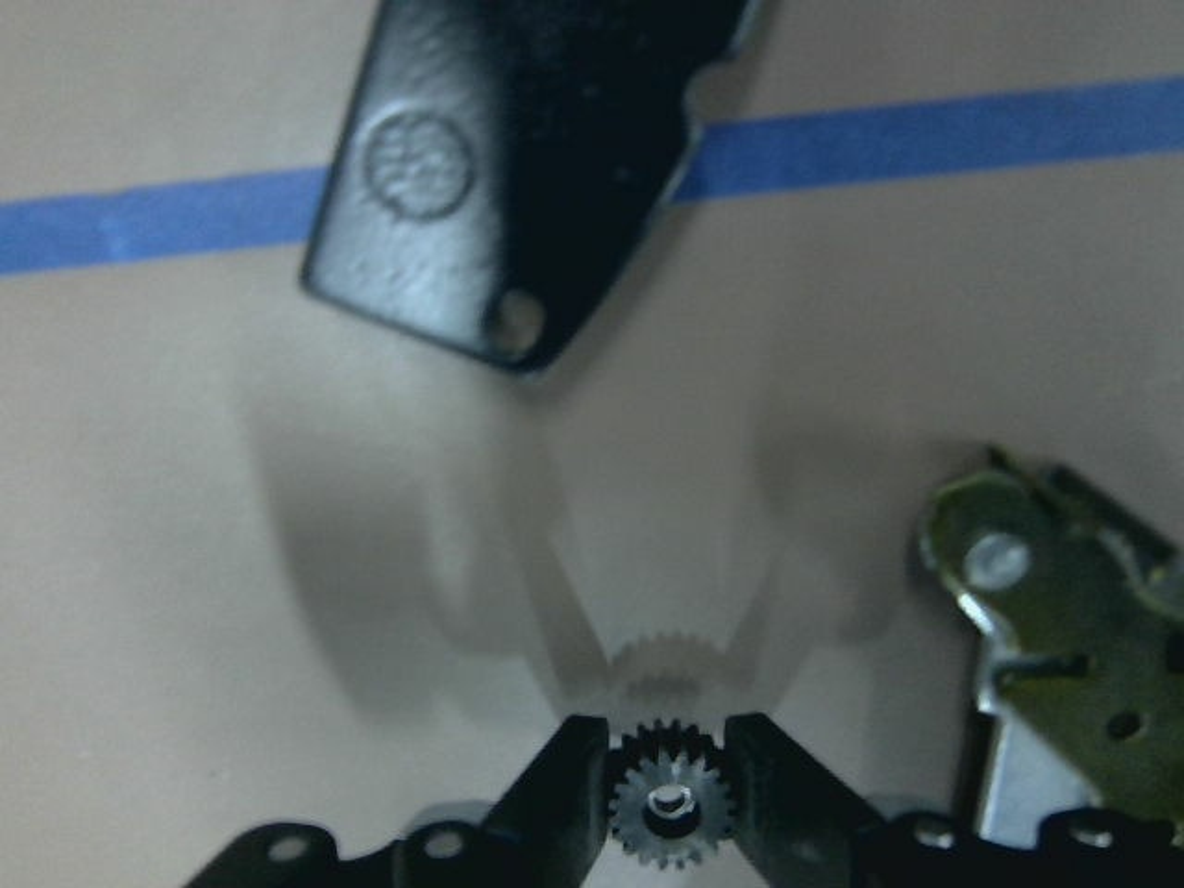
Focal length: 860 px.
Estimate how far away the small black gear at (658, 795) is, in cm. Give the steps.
Actual size ≈ 1.8 cm
Edge pixels: (611, 795), (731, 795)
Size in pixels = 731 - 611 = 120 px
Depth = focal length · actual size / size in pixels = 860 · 1.8 / 120 = 12.9 cm
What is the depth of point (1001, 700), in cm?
13.6
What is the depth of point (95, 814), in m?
0.162
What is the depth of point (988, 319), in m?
0.128
